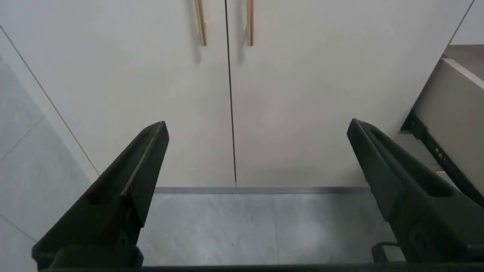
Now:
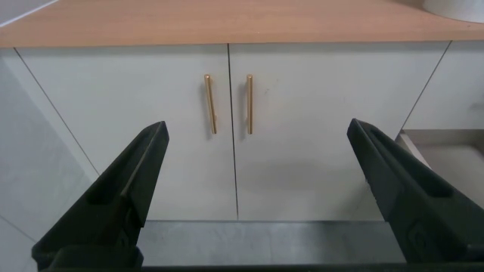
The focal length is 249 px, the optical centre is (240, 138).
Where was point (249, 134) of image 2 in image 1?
[250, 47]
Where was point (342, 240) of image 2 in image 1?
[357, 212]
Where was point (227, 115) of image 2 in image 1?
[220, 21]
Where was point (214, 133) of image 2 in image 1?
[204, 46]
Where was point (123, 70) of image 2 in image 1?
out of view
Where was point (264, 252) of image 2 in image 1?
[267, 225]
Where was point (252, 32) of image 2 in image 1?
out of view
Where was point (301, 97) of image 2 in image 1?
out of view
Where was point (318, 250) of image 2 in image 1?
[330, 224]
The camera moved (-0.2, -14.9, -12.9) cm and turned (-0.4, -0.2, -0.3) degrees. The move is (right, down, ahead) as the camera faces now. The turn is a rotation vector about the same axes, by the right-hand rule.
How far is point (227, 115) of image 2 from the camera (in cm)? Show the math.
In image 1: (220, 21)
Lens distortion: small
With the camera's turn undone = (220, 21) rotated by (0.4, 0.2, 0.3) degrees = (221, 19)
Disparity in y = 19 - 115 = -96 px
Pixels from centre = 19 - 138 = -119 px
Depth = (focal length × move down - pixels from centre × move ahead) / disparity = (249 × (-14.9) - (-119) × (-12.9)) / (-96) = (-3710.1 - 1535.1) / (-96) = -5245.2 / (-96) = 54.6 cm
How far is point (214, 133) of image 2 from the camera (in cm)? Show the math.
In image 1: (204, 46)
Lens distortion: small
With the camera's turn undone = (204, 46) rotated by (0.4, 0.2, 0.3) degrees = (205, 44)
Disparity in y = 44 - 133 = -89 px
Pixels from centre = 44 - 138 = -94 px
Depth = (focal length × move down - pixels from centre × move ahead) / disparity = (249 × (-14.9) - (-94) × (-12.9)) / (-89) = (-3710.1 - 1212.6) / (-89) = -4922.7 / (-89) = 55.3 cm
